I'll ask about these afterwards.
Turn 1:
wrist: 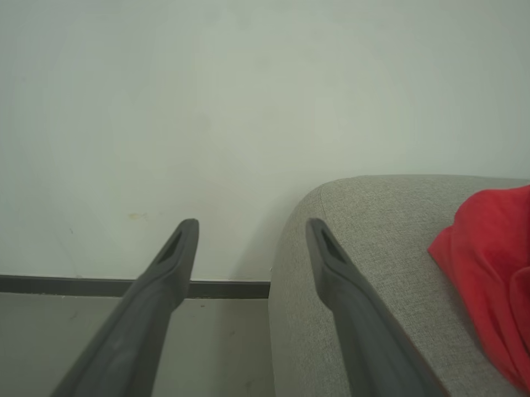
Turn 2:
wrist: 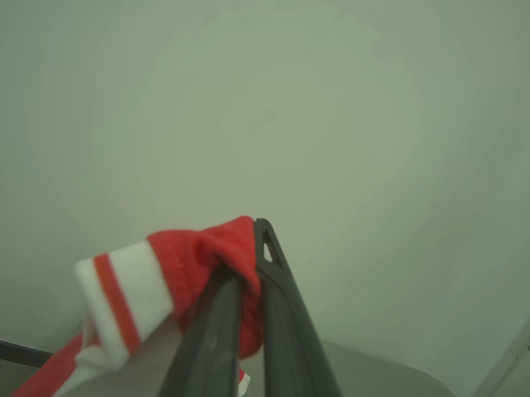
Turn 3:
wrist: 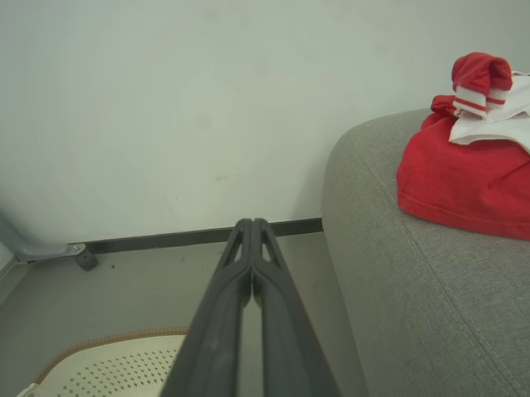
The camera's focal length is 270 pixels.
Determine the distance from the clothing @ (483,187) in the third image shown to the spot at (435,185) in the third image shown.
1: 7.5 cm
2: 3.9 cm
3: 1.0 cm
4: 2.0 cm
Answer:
2
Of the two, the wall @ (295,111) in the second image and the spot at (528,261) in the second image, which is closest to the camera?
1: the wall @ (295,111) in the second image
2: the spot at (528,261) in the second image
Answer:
1
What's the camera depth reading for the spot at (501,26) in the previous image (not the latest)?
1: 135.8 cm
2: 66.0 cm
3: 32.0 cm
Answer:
2
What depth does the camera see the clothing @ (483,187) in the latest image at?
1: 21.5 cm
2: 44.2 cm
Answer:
1
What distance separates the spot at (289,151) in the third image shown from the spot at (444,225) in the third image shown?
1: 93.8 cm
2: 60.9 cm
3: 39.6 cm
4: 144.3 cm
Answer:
3
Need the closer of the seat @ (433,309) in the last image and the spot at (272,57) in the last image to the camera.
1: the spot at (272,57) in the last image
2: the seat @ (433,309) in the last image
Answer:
2
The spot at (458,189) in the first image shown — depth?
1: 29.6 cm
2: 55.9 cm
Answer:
1
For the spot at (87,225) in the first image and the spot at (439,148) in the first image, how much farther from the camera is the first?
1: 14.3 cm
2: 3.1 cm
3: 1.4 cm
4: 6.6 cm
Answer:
4
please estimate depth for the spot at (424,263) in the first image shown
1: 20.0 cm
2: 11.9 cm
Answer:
1
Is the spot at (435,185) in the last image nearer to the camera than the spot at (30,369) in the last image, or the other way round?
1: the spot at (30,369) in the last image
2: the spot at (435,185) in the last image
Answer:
2
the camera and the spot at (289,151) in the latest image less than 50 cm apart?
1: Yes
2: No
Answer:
2
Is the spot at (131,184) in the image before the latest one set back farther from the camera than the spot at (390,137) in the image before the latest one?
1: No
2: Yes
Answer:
1
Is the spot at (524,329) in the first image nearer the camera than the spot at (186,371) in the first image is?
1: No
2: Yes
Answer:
2
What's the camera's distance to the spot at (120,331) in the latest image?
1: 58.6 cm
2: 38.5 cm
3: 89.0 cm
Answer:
1
